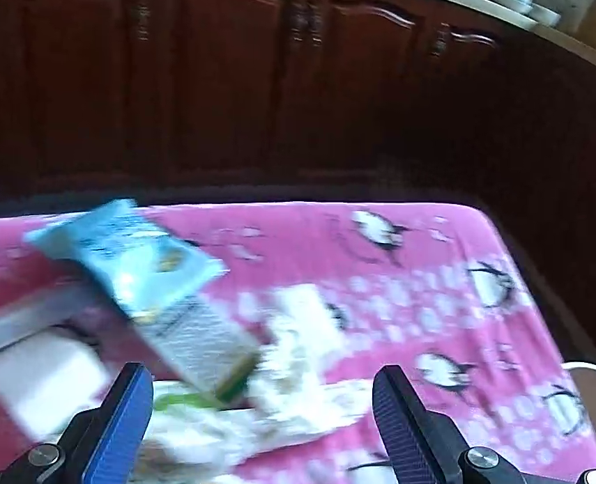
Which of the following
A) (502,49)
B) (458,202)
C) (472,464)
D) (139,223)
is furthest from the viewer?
(458,202)

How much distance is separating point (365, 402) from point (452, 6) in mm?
1234

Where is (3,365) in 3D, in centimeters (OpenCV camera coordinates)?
(-18.5, 7.6, 21.6)

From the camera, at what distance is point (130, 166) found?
3.811ft

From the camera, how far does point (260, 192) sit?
1.341 m

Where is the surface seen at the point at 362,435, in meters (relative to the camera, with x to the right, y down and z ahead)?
(0.047, 0.133, 0.274)

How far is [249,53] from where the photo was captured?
1053mm

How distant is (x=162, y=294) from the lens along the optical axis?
254 mm

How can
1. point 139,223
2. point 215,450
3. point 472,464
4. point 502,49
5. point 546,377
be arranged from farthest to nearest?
point 502,49 > point 546,377 > point 139,223 > point 215,450 > point 472,464

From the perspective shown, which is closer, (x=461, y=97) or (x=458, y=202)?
(x=461, y=97)

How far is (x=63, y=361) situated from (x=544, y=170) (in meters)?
1.454

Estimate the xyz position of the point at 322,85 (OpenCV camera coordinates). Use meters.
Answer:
(0.075, -0.449, 1.175)

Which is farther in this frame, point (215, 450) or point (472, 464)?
point (215, 450)

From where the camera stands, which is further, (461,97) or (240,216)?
(461,97)

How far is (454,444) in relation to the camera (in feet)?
0.265

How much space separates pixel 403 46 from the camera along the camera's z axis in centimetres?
115.3

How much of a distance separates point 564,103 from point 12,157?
1672 millimetres

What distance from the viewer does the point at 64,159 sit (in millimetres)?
1072

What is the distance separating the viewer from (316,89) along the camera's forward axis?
46.42 inches

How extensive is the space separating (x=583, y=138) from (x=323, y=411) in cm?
127.6

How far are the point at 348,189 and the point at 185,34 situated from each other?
2.458 ft

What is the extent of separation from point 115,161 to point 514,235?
1.352 metres

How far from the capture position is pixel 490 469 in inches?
2.73
